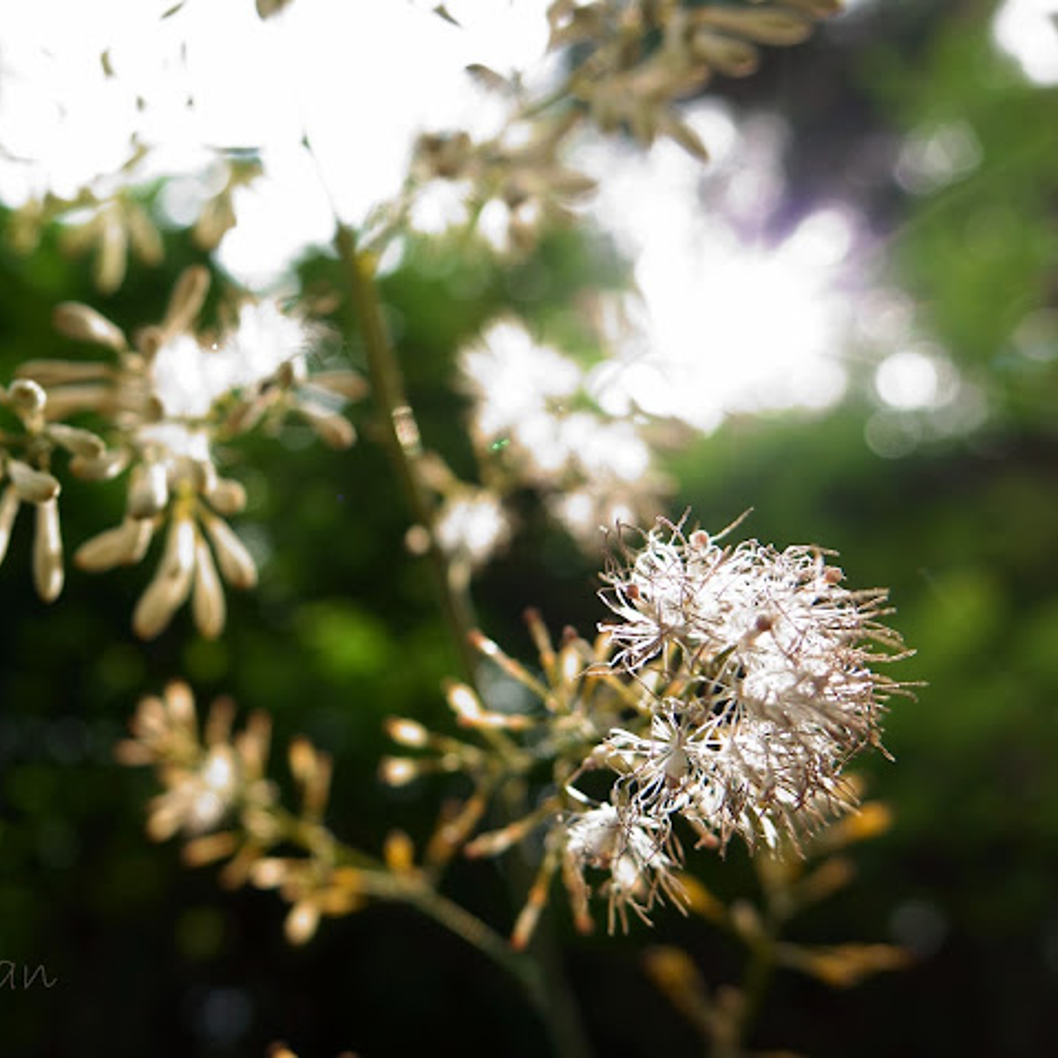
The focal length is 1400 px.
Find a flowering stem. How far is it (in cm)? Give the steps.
Location: (400, 438)
Edge pixels: (343, 226), (471, 681)
Span in pixels = √((471 − 343)² + (681 − 226)²) = 473 px
True span ≈ 4.6 cm
Distance = focal length × true span ÷ span in pixels = 1400 × 4.6 ÷ 473 = 13.6 cm
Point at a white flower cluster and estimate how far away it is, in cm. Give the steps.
Location: (743, 683)
Edge pixels: (705, 533), (769, 844)
Span in pixels = √((769 − 705)² + (844 − 533)²) = 318 px
True span ≈ 2.2 cm
Distance = focal length × true span ÷ span in pixels = 1400 × 2.2 ÷ 318 = 9.7 cm
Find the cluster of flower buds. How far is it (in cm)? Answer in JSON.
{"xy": [20, 456], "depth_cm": 11.5}
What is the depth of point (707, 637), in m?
0.096
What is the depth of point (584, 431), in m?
0.154
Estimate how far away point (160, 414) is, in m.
0.116
